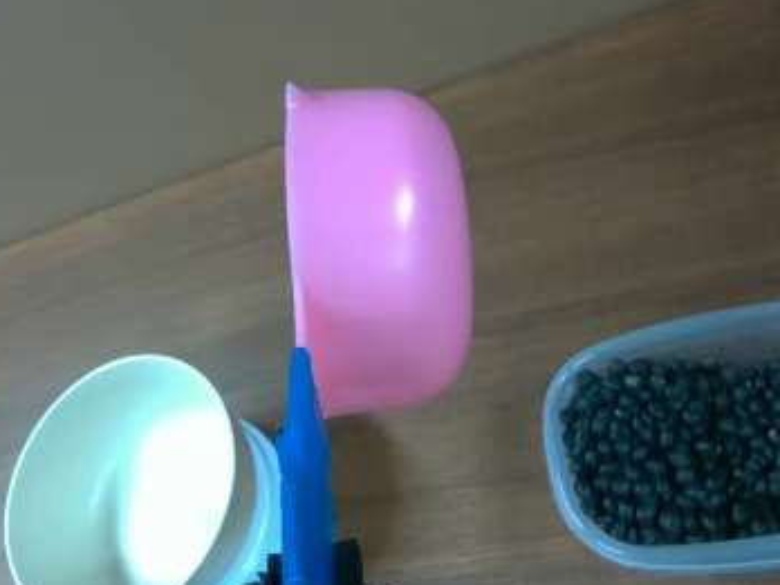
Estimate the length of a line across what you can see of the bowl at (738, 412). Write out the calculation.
Actual size ≈ 12.2 cm
Opposite edges: (721, 313), (767, 568)
Size in pixels = √((767 − 721)² + (568 − 313)²) = 259 px
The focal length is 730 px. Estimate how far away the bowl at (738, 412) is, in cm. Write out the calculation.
Distance from the camera = focal length × actual size ÷ size in pixels = 730 × 12.2 ÷ 259 = 34.4 cm
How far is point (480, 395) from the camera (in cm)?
47.1
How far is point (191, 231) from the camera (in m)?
0.645
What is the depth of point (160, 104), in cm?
60.0
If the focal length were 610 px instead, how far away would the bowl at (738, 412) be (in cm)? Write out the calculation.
Distance from the camera = focal length × actual size ÷ size in pixels = 610 × 12.2 ÷ 259 = 28.7 cm
